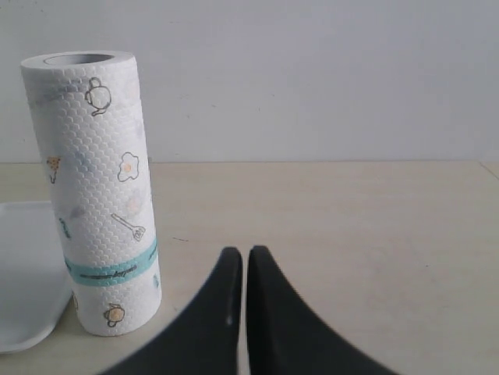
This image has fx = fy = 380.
Quick one: lateral offset from the jaws to the paper towel roll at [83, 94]? (Unit: cm) Answer: Left: 11.3 cm
how much further forward from the gripper tips to the paper towel roll
(Unit: cm) Answer: 17.4 cm
What's the image-vertical offset of the paper towel roll from the gripper's line in the wrist camera? (Unit: cm) Answer: Up: 2.7 cm
